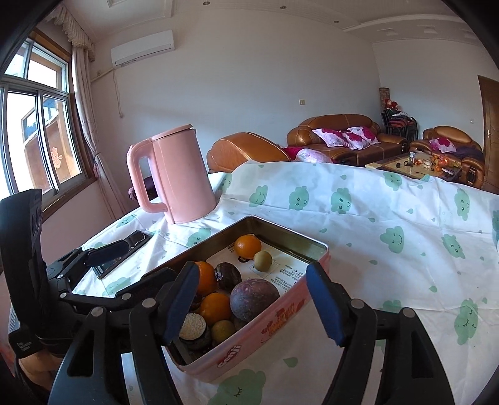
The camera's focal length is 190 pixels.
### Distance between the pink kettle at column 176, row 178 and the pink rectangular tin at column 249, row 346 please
0.361 m

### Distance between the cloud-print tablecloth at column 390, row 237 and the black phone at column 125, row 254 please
0.381 m

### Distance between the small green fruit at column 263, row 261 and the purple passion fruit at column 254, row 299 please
0.086 m

